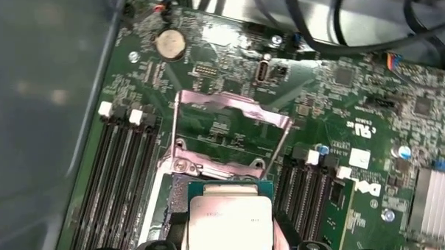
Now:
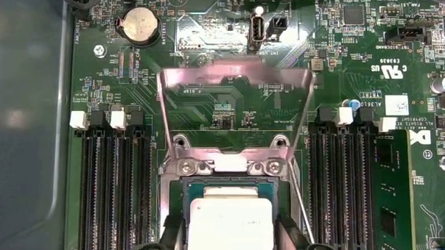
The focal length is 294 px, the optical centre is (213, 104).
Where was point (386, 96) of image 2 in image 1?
[352, 149]
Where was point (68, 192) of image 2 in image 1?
[82, 162]
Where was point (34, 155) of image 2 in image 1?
[67, 129]
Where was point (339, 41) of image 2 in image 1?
[326, 95]
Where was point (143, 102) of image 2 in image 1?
[158, 106]
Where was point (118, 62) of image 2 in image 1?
[146, 68]
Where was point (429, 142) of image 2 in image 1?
[377, 194]
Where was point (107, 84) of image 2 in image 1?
[133, 85]
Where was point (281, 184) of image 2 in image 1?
hidden
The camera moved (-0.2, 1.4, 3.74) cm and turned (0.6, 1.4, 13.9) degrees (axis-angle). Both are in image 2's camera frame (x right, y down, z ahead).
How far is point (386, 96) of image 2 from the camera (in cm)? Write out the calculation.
Same point in image 1: (352, 149)
Lens distortion: small
Without the rotation = (352, 149) rotated by (-0.6, -1.4, -13.9) degrees = (351, 118)
Parallax in x = 351 − 386 = -35 px
Pixels from centre = 351 − 213 = 138 px
Depth = (focal length × move right − pixels from centre × move ahead) / parallax = (294 × (-0.2) − 138 × 3.74) / (-35) = (-58.8 − 516.12) / (-35) = -574.92 / (-35) = 16.4 cm
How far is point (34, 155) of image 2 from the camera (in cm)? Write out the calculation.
Same point in image 1: (67, 129)
Lens distortion: small
Without the rotation = (67, 129) rotated by (-0.6, -1.4, -13.9) degrees = (69, 168)
Parallax in x = 69 − 34 = 35 px
Pixels from centre = 69 − 213 = -144 px
Depth = (focal length × move right − pixels from centre × move ahead) / parallax = (294 × (-0.2) − (-144) × 3.74) / 35 = (-58.8 − (-538.56)) / 35 = 479.76 / 35 = 13.7 cm
